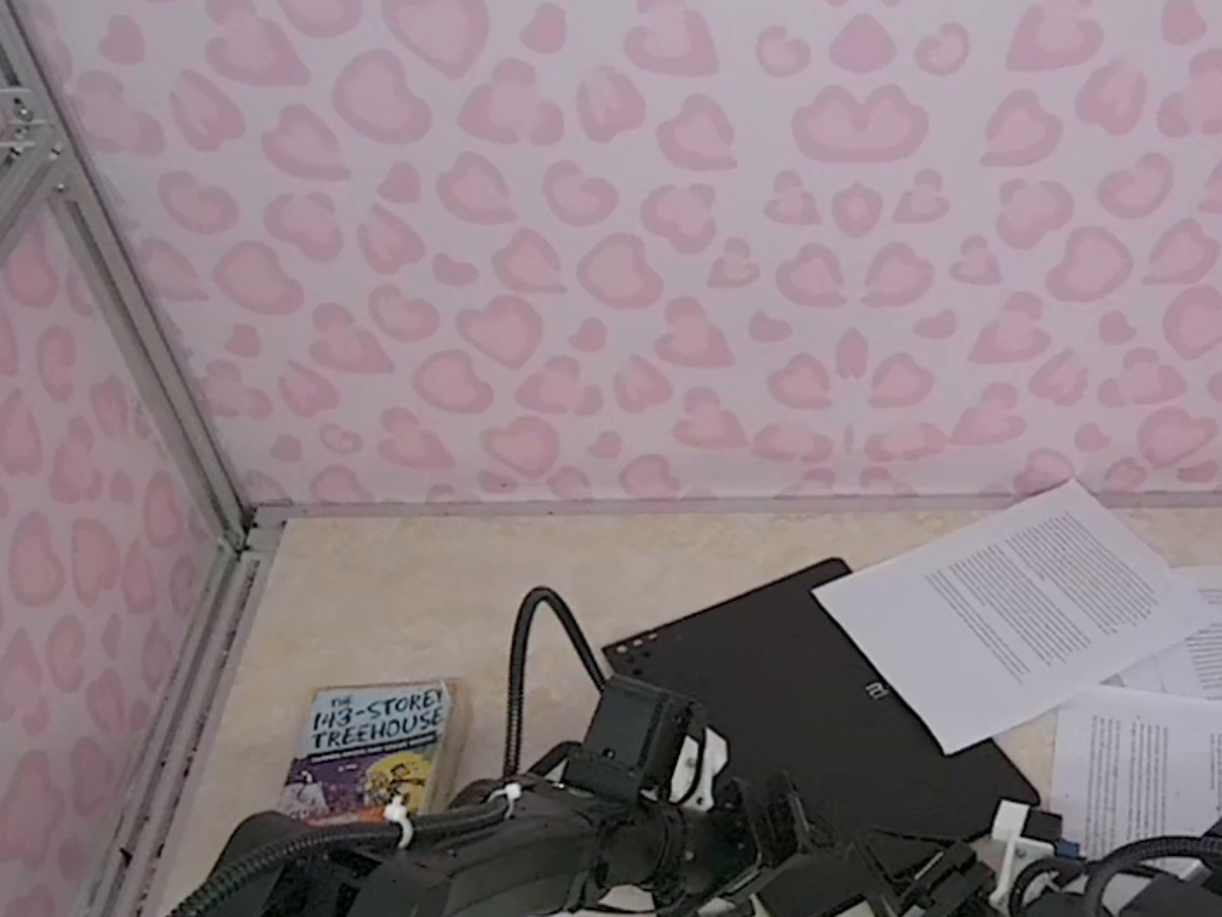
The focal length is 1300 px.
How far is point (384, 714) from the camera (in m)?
1.053
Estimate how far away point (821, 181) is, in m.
1.025
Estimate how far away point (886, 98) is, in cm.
97.2
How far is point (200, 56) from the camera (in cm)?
93.4
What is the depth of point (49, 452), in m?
0.998
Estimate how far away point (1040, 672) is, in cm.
110.5
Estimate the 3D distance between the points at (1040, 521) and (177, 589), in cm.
80.7
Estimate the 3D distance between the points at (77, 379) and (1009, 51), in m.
0.761
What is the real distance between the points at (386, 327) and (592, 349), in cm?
17.7
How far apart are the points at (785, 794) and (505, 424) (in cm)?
50.8
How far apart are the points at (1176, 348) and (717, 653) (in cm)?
48.4
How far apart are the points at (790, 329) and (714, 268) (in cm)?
8.8
